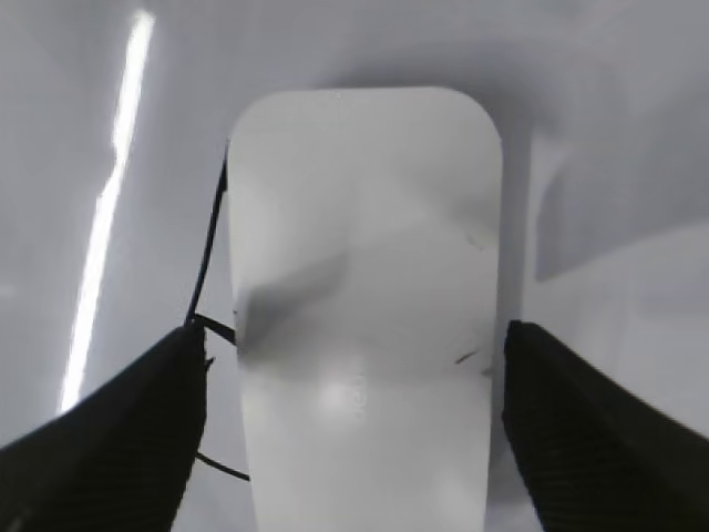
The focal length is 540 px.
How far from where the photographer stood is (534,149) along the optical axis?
0.136 metres

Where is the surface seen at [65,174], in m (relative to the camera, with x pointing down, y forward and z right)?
(-0.021, 0.161, -0.085)

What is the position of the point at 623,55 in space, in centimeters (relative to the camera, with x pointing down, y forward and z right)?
(-4.4, 12.7, 6.1)

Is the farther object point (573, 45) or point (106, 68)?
point (106, 68)

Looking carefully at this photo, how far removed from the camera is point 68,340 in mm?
178

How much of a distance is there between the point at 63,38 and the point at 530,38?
0.400 feet

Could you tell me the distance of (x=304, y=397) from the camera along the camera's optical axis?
12.9cm

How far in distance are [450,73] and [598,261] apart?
6.1cm

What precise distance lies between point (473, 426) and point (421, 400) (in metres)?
0.013

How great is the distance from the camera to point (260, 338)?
127 mm

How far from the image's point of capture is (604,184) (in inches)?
5.34

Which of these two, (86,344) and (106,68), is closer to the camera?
(106,68)

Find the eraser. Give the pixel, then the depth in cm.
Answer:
[360, 300], 12.0 cm

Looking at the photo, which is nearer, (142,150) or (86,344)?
(142,150)

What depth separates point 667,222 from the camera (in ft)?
0.446

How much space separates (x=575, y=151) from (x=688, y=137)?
0.025 metres

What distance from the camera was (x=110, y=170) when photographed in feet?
0.518

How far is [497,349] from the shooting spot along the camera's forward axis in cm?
15.2
